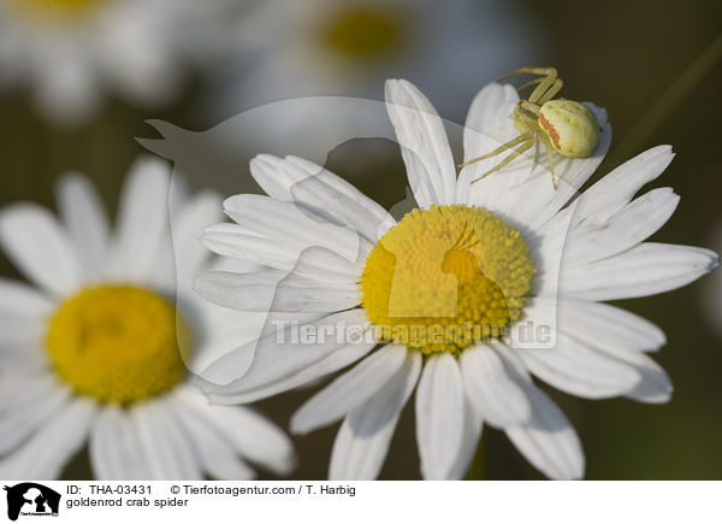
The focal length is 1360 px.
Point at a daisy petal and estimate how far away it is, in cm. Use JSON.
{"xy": [293, 378], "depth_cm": 11.7}
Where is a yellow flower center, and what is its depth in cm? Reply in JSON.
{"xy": [445, 278], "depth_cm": 12.1}
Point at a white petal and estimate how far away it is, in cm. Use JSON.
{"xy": [283, 354], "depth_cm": 11.9}
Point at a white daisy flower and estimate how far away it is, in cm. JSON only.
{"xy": [415, 282], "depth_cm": 12.1}
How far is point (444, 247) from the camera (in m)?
0.121
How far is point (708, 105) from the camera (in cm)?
15.5
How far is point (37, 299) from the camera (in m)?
0.168
